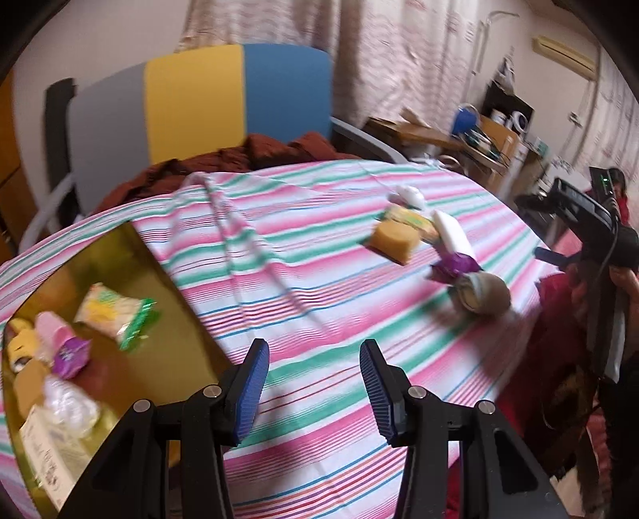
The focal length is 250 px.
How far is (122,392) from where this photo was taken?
161 mm

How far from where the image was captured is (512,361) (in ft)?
0.71

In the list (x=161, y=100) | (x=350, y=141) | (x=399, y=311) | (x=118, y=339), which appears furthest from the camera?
(x=350, y=141)

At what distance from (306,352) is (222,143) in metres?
0.88

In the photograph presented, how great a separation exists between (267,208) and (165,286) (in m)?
0.20

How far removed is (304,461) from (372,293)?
0.628 ft

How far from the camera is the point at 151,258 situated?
0.899ft

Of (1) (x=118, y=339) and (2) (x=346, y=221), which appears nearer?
(1) (x=118, y=339)

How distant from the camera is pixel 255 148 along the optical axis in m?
0.65

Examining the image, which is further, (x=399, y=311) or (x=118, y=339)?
(x=399, y=311)

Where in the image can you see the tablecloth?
(320, 256)

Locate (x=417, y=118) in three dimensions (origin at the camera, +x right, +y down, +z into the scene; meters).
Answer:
(0.564, -0.873, 1.043)

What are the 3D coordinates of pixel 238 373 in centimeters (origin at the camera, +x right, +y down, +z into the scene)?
(-2.9, 3.7, 8.8)

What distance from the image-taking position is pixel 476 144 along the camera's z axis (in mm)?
1243

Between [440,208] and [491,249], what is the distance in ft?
0.46

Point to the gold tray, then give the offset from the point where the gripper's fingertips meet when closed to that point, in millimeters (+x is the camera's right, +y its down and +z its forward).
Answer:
(120, 272), offset (-257, -44, 122)

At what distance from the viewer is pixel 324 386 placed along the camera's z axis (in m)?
0.19

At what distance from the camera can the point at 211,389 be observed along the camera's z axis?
7.6 cm

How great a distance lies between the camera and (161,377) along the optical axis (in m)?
0.18
